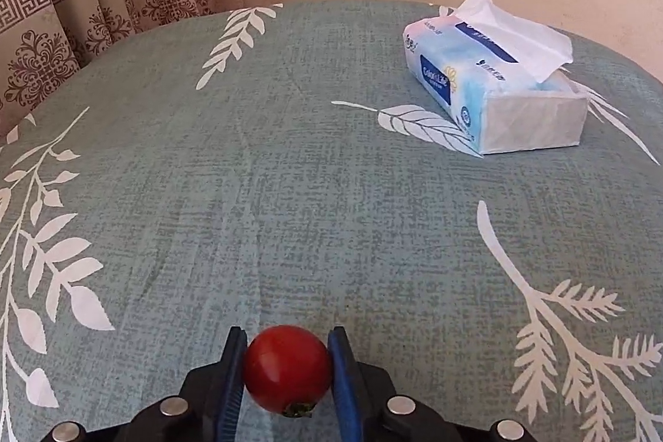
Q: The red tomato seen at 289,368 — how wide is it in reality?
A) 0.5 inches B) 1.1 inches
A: B
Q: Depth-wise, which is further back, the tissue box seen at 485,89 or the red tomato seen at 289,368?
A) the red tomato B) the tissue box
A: B
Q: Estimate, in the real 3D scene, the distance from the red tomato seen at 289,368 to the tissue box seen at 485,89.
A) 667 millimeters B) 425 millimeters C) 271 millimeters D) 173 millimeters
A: D
